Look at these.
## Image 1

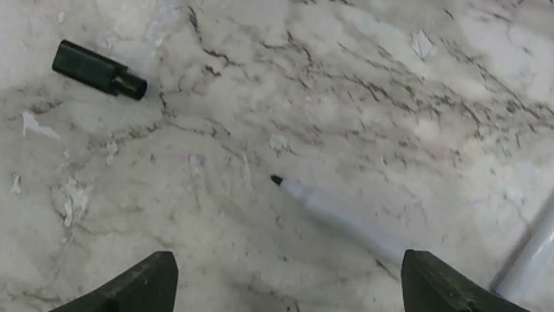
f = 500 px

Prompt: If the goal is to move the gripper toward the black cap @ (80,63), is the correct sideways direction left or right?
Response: Left.

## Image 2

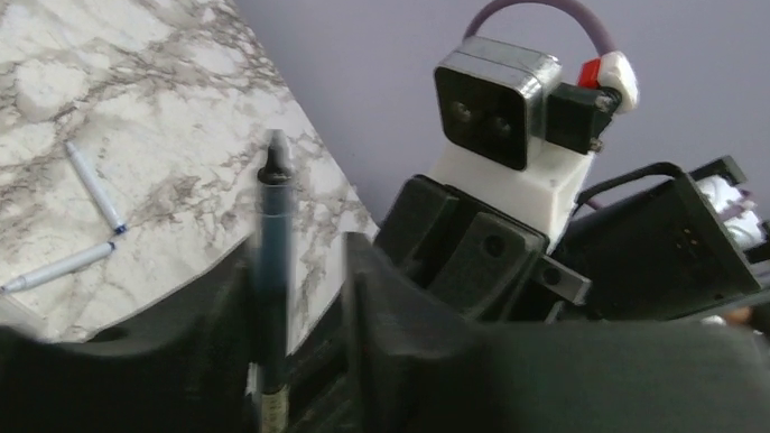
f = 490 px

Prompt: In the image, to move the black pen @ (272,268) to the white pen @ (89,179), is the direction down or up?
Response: Up.

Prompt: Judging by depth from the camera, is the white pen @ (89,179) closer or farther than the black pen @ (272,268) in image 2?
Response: Farther.

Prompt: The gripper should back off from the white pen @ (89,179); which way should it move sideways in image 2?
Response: Right.

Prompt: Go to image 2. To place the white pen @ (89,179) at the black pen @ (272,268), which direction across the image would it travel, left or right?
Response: Right.

